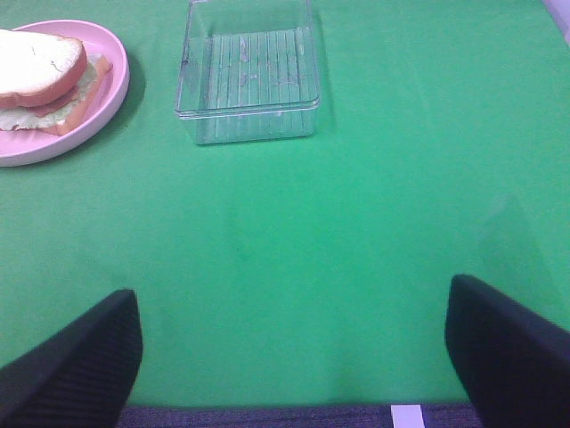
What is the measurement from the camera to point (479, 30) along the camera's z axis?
510 millimetres

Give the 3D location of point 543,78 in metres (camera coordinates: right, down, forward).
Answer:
(0.264, -0.121, 0.459)

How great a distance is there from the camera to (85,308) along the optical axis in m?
0.35

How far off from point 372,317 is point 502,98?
0.27m

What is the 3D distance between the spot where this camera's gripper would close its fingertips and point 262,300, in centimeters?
23.3

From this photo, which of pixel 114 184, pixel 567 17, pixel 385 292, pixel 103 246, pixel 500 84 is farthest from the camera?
pixel 567 17

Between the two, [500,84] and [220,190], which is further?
[500,84]

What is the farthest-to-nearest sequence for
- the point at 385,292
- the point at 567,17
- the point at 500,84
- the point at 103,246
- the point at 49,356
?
the point at 567,17, the point at 500,84, the point at 103,246, the point at 385,292, the point at 49,356

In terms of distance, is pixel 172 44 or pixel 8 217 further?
pixel 172 44

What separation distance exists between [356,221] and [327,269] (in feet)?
0.17

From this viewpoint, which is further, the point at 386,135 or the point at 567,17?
the point at 567,17

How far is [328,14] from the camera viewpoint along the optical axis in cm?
54.7

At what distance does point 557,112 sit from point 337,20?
0.856 ft

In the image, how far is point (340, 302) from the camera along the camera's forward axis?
13.46 inches

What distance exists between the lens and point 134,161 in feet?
1.43

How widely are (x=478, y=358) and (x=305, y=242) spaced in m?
0.27

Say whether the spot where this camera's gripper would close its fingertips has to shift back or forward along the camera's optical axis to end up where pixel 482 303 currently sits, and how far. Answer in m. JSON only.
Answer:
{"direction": "back", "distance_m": 0.019}

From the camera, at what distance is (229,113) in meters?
0.40

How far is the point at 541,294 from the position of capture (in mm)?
334

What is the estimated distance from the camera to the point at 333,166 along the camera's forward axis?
0.42 metres

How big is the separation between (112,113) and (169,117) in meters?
0.06

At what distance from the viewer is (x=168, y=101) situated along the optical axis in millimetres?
481

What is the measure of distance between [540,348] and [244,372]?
0.875ft

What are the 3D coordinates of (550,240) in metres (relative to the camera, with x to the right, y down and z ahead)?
(0.211, 0.034, 0.358)

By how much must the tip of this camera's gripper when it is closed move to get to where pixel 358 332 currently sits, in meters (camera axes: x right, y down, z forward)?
(0.054, 0.068, 0.208)

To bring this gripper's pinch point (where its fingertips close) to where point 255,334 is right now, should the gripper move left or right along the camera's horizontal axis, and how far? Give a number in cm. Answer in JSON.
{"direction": "left", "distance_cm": 2.3}

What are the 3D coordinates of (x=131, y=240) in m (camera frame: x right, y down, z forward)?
(-0.133, 0.037, 0.387)
